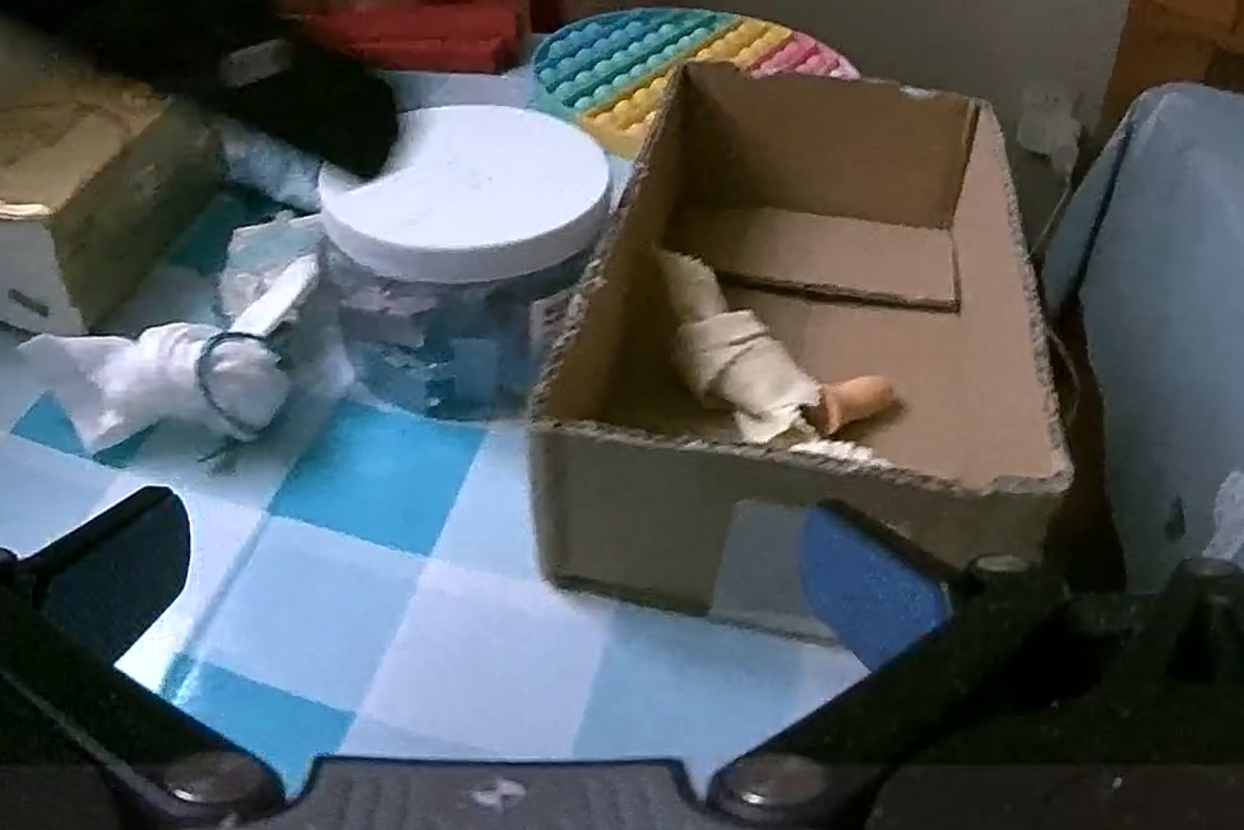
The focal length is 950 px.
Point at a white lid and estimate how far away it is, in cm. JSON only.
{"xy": [484, 193], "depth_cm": 30.1}
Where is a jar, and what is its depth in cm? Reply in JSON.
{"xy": [456, 262], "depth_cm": 27.9}
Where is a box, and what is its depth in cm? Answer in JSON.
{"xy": [852, 216], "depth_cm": 40.0}
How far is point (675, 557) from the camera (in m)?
0.236
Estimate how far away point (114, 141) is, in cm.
35.9
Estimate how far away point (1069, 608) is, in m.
0.087
